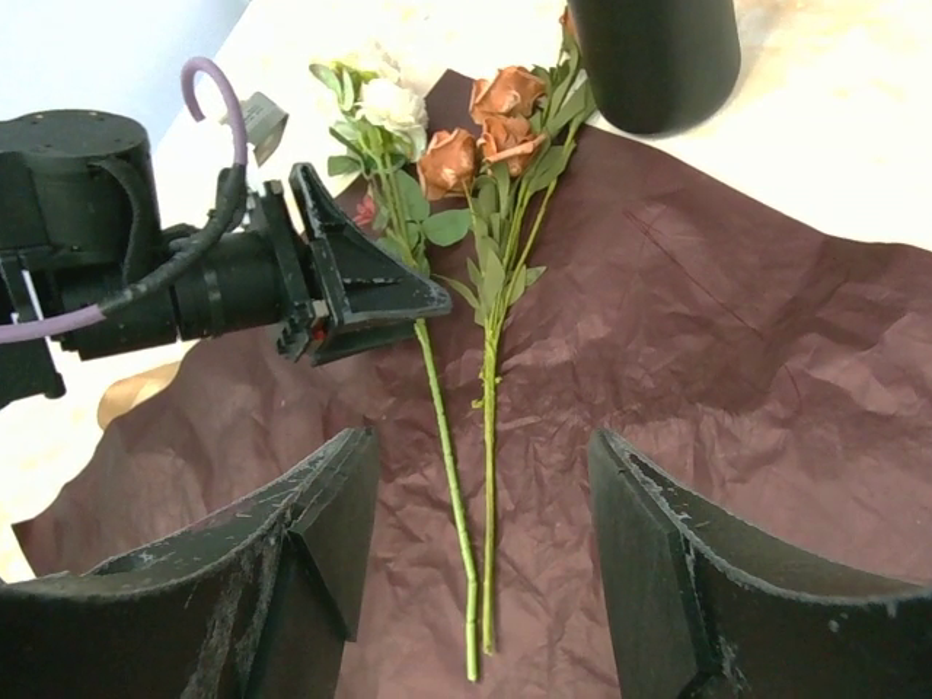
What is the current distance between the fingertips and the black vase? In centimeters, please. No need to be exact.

32 centimetres

